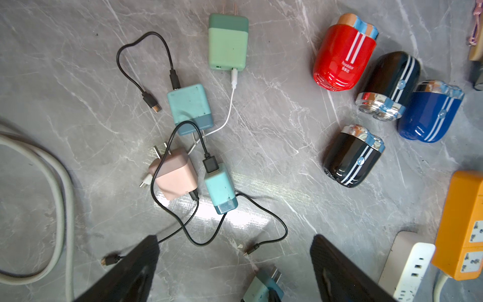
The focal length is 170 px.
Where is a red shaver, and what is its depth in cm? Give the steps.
Pixel: (342, 54)
Edge pixels: (322, 43), (367, 64)
Span in the image = sqrt((367 - 322)^2 + (64 - 43)^2) = 50 px
Physical span ≈ 5.4 cm
Depth = focal length * physical span / span in the image = 170 * 5.4 / 50 = 18.4 cm
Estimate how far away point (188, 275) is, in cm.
24.9
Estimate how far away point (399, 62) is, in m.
0.192
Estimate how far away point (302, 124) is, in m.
0.225
